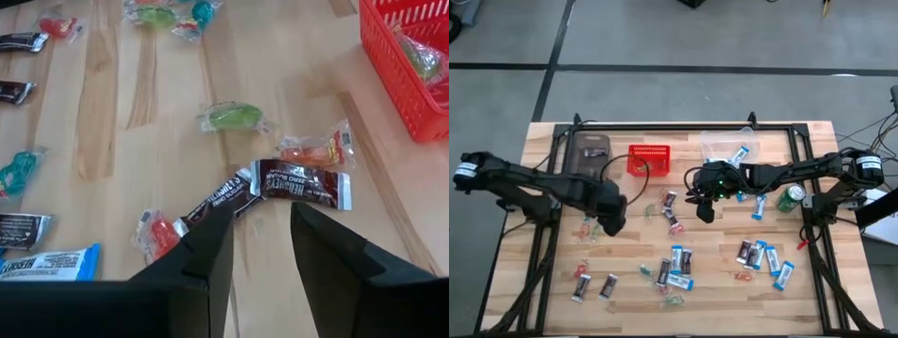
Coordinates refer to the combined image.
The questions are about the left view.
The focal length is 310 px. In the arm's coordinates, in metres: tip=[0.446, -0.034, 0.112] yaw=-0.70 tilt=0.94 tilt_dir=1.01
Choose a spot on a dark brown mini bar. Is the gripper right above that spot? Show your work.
Dark brown mini bar: pixel (302, 183)
Where the gripper would land: (289, 284)
Offset right in the picture ≈ 0.016 m
Offset up in the picture ≈ 0.065 m
Picture right, in the arm's axes = (cos(yaw), sin(yaw)) = (cos(-0.70), sin(-0.70)) = (0.765, -0.644)
Picture up, in the arm's axes = (-sin(yaw), cos(yaw)) = (0.644, 0.765)
Move = offset right · picture right + offset up · picture up = 0.016 · (0.765, -0.644) + 0.065 · (0.644, 0.765) = (0.054, 0.039) m
New position = tip + move = (0.446, -0.034) + (0.054, 0.039) = (0.500, 0.005) m
Distance to move = √(0.054² + 0.039²) = 0.067 m
Lined up (within 0.02 m)? 0.067 ≥ 0.02, so no
